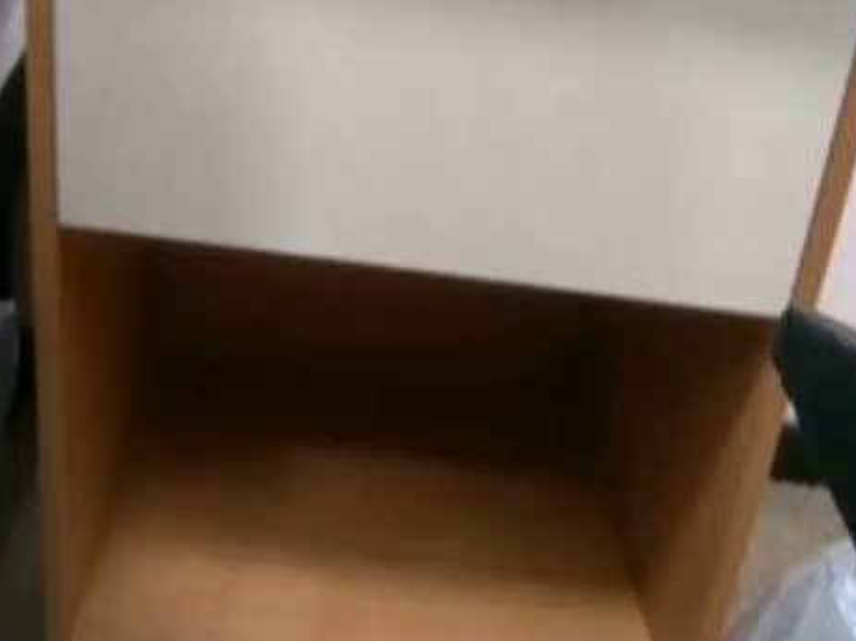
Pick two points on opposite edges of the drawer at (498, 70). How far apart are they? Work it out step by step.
Real size ≈ 35.5 cm
Edge pixels: (56, 13), (836, 114)
Apparent size = √((836 - 56)² + (114 - 13)²) = 787 px
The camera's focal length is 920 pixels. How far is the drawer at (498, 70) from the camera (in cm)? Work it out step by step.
Depth = focal length × real size / apparent size = 920 × 35.5 / 787 = 41.5 cm
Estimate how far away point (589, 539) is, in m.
0.659
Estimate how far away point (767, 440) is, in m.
0.482
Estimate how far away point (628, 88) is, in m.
0.415
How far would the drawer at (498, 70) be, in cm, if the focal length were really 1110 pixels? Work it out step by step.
Depth = focal length × real size / apparent size = 1110 × 35.5 / 787 = 50.1 cm
